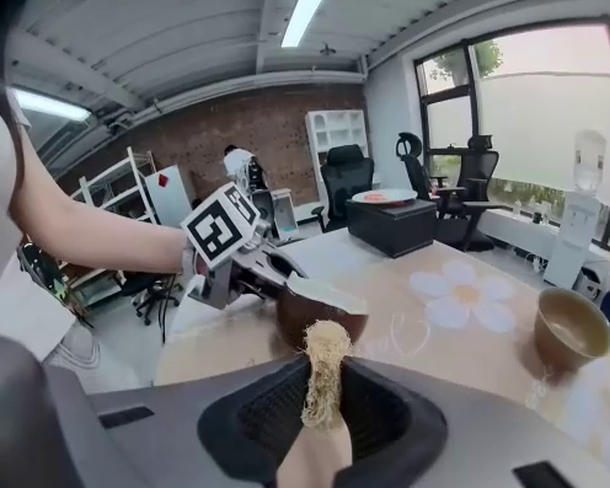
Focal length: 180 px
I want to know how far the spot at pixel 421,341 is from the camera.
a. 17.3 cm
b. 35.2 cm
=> a
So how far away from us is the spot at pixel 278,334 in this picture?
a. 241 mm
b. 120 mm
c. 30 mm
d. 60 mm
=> a
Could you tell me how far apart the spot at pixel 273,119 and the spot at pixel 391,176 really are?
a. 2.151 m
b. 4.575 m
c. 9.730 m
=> a
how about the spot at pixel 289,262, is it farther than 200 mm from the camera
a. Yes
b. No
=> a
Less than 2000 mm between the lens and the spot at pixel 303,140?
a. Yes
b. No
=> b
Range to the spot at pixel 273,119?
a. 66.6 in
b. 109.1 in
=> b
